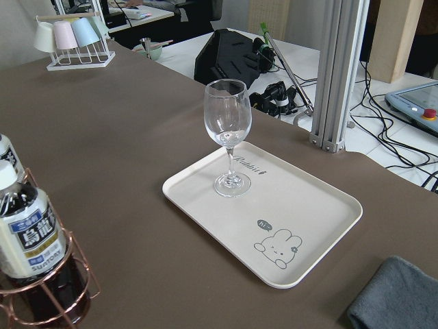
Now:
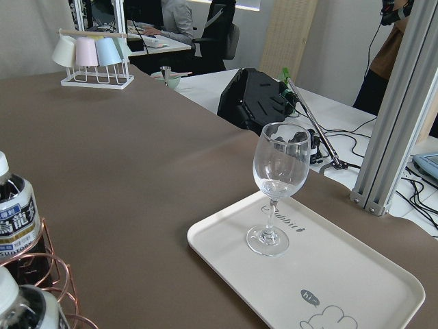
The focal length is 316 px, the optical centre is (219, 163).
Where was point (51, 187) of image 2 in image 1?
[47, 163]
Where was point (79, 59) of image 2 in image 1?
[59, 43]
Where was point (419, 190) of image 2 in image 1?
[388, 127]
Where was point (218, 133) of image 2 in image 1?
[194, 97]
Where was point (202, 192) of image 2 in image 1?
[178, 151]
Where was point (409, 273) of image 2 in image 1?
[351, 196]
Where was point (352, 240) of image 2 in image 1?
[305, 175]
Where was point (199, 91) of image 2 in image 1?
[182, 58]
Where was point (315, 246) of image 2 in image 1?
[274, 184]
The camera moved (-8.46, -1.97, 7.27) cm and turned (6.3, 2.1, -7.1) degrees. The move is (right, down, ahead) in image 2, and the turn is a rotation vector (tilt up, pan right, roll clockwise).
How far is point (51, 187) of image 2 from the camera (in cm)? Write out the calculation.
In image 1: (47, 163)
Lens distortion: small
Corrected for the turn = (47, 163) rotated by (-6.3, -2.1, 7.1) degrees = (30, 176)
Shift in x = 30 - 51 = -21 px
Pixels from centre = 30 - 219 = -189 px
Depth = (focal length * move right - pixels from centre * move ahead) / shift = (316 * (-8.46) - (-189) * 7.27) / (-21) = (-2673.36 - (-1374.03)) / (-21) = -1299.33 / (-21) = 61.9 cm
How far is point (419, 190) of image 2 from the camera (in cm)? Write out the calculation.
In image 1: (388, 127)
Lens distortion: small
Corrected for the turn = (388, 127) rotated by (-6.3, -2.1, 7.1) degrees = (374, 182)
Shift in x = 374 - 419 = -45 px
Pixels from centre = 374 - 219 = 155 px
Depth = (focal length * move right - pixels from centre * move ahead) / shift = (316 * (-8.46) - 155 * 7.27) / (-45) = (-2673.36 - 1126.85) / (-45) = -3800.21 / (-45) = 84.4 cm
